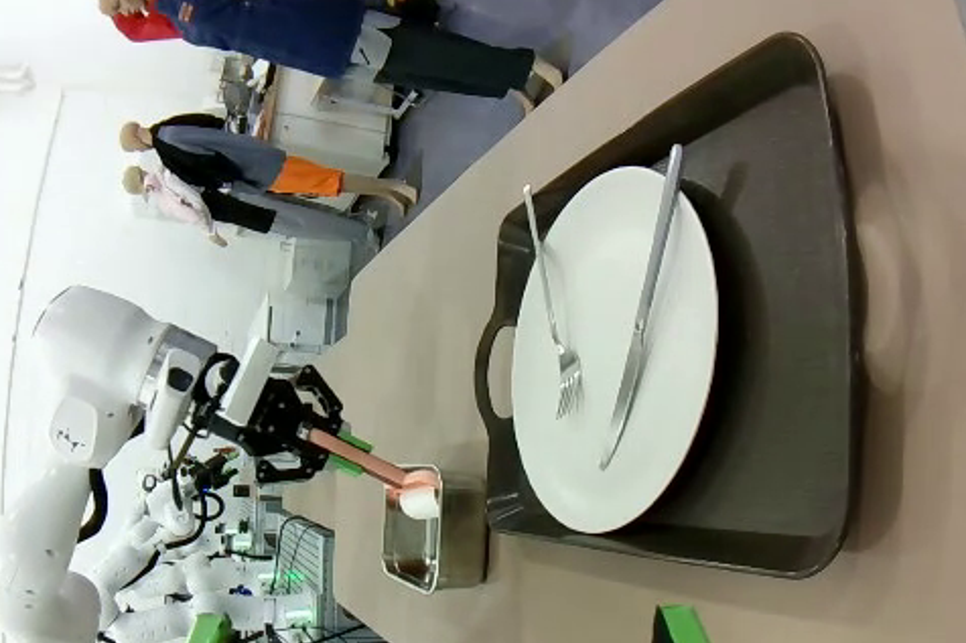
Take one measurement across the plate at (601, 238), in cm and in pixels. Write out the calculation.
Physical span: about 25.3 cm
Edge pixels: (596, 531), (632, 170)
Apparent span = sqrt((632 - 596)^2 + (531 - 170)^2) = 363 px
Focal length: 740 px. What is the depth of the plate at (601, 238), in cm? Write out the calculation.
Distance = focal length * physical span / apparent span = 740 * 25.3 / 363 = 51.6 cm
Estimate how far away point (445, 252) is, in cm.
89.1
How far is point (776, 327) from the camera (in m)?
0.38
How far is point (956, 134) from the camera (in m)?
0.27
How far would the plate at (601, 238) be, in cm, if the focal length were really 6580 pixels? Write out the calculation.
Distance = focal length * physical span / apparent span = 6580 * 25.3 / 363 = 458.6 cm
